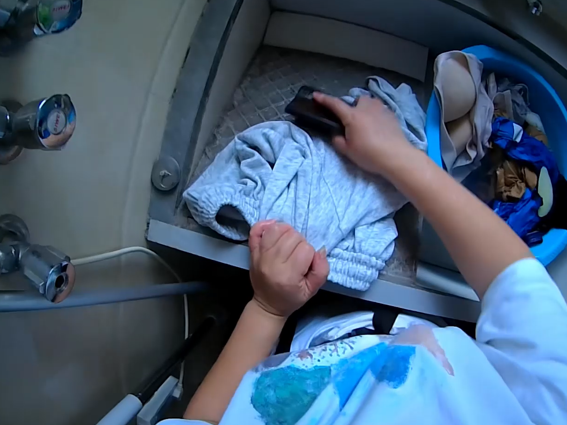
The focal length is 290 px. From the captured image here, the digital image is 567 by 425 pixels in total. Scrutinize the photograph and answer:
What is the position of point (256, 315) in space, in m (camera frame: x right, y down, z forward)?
(-0.033, 0.126, 0.332)

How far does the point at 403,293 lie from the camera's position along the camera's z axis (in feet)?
1.101

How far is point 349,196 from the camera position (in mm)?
355

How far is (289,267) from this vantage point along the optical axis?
289mm

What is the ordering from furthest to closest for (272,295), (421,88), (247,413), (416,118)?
(421,88) > (416,118) > (272,295) > (247,413)

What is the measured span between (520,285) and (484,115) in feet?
0.980

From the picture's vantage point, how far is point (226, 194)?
0.329 metres

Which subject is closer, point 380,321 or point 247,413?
point 247,413

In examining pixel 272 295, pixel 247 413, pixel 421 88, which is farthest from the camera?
pixel 421 88

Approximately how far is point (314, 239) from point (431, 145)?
222 mm

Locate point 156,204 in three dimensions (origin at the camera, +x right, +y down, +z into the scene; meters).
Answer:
(-0.178, -0.014, 0.372)

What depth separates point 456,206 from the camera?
0.266 m

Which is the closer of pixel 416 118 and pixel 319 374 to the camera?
pixel 319 374

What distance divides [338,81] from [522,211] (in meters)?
0.397

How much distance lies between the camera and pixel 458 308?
0.329 meters

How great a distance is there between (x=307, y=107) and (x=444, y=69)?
20.3cm

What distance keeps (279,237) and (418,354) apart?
0.599 ft

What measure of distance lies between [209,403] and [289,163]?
32.3cm

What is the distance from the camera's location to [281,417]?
0.192m

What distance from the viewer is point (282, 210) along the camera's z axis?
333 mm

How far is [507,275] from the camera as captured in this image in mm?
209

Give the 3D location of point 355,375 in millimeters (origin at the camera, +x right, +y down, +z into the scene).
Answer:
(65, 144, 218)
